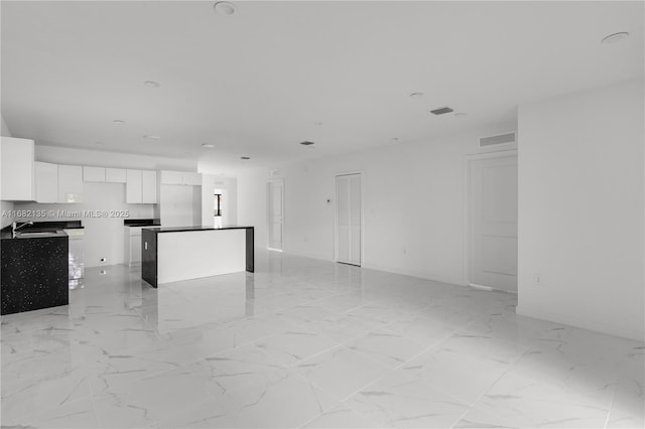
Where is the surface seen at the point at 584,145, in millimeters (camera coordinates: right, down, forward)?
(2900, -766, 3598)

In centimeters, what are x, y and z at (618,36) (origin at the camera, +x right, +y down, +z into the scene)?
(225, -136, 247)

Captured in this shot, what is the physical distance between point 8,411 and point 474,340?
12.1 feet

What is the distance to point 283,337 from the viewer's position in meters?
3.26

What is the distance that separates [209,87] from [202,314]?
2.65m

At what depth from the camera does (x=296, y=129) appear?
532cm

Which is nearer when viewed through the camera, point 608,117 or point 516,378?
point 516,378

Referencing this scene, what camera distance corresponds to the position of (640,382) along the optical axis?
97.7 inches

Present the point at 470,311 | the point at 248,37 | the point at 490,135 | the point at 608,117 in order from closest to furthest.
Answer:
the point at 248,37
the point at 608,117
the point at 470,311
the point at 490,135

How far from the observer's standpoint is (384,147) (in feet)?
22.1

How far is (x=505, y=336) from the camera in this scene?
3.34 meters

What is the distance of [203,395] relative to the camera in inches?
89.0

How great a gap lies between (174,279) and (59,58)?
3.86 m

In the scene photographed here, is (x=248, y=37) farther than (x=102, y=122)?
No

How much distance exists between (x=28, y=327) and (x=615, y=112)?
21.9 feet

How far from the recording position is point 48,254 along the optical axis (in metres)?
4.22

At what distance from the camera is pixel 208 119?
471 centimetres

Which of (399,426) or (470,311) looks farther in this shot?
(470,311)

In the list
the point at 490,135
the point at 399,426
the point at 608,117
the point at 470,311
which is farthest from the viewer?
the point at 490,135

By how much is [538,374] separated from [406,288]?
9.15ft

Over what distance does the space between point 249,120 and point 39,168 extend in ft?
15.2

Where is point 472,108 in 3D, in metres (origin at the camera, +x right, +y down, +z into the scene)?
(1.94, -1.38, 4.21)

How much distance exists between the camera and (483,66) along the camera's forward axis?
119 inches
